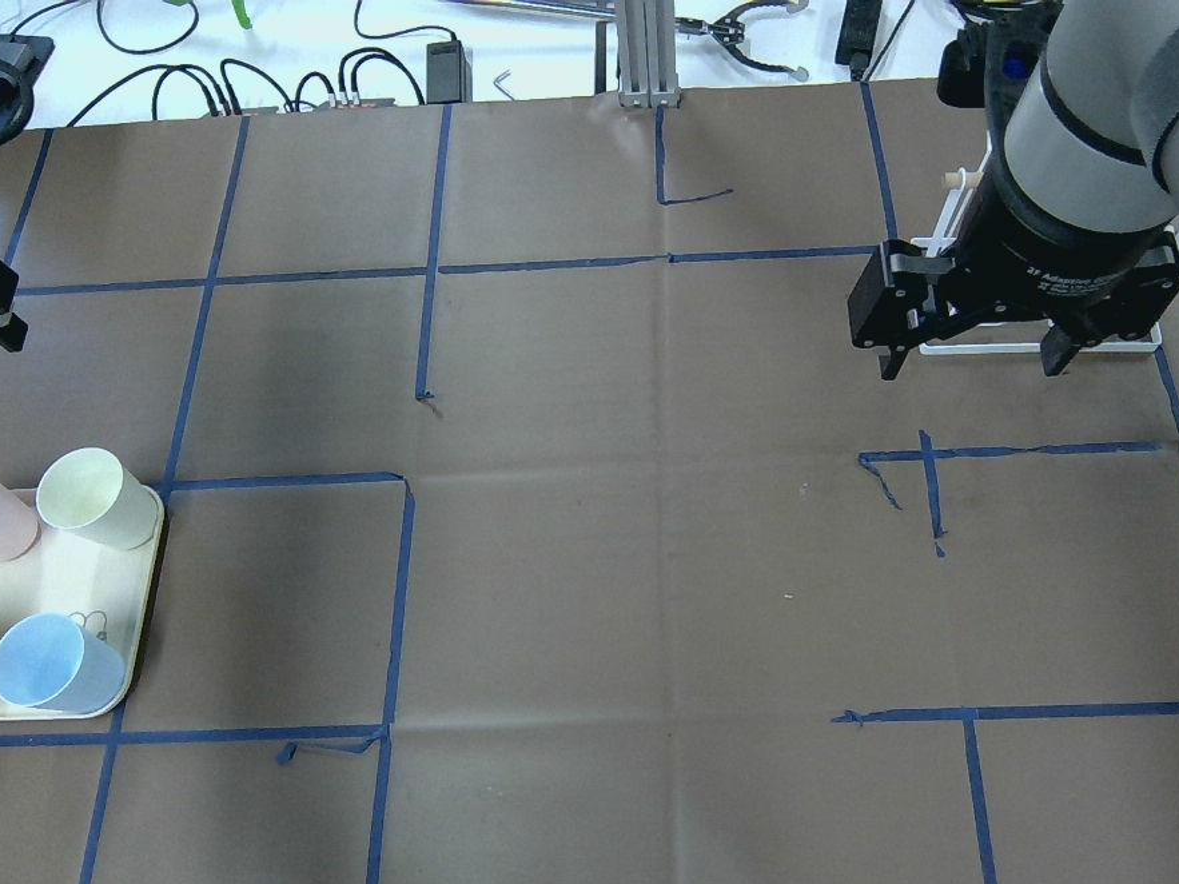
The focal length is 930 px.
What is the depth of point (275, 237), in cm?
103.2
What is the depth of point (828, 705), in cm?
78.4
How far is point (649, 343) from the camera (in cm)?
94.2
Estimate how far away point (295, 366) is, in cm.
95.2
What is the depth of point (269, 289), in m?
0.994
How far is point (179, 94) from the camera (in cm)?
122.9
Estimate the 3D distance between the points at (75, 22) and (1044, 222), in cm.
143.4
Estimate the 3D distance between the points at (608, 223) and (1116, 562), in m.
0.602
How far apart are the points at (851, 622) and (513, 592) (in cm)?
30.0
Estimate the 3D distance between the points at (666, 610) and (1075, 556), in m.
0.365
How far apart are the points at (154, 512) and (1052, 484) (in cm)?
83.8
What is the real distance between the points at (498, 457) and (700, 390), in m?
0.206
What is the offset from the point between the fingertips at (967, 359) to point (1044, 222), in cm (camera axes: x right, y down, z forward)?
-2.3, -3.5, -15.6
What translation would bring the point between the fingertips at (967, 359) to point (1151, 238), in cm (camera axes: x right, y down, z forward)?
1.8, -2.8, -16.0
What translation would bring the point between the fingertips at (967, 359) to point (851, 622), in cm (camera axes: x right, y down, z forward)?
-0.5, 19.3, 27.7
